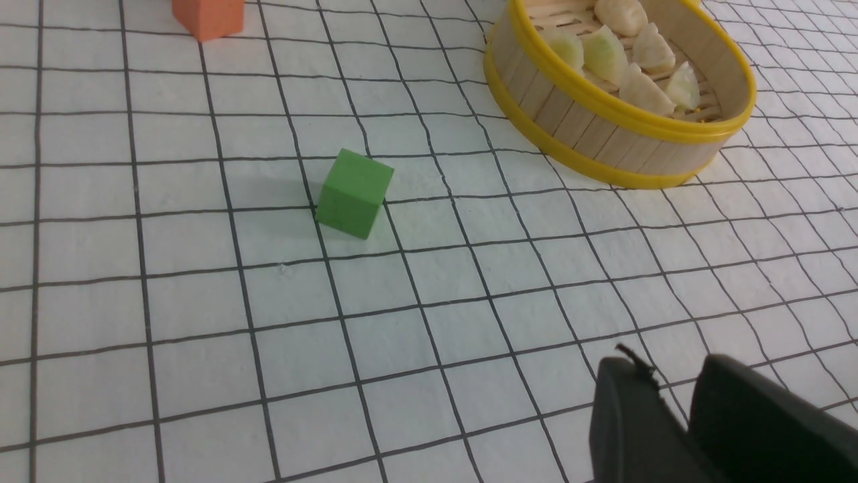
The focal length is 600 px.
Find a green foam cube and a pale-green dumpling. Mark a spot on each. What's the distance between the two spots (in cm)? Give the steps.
Green foam cube: pixel (358, 176), depth ≈ 36.9 cm
Pale-green dumpling: pixel (606, 62), depth ≈ 48.6 cm
Difference in the image plane ≈ 21.2 cm
Depth difference = 48.6 − 36.9 = 11.7 cm
Straight-line distance = √(difference in the image plane² + depth difference²) = √(21.2² + 11.7²) = 24.2 cm
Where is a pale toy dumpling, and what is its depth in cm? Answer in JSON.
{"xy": [653, 56], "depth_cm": 51.2}
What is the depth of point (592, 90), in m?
0.43
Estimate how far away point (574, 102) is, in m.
0.43
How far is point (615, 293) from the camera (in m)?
0.43
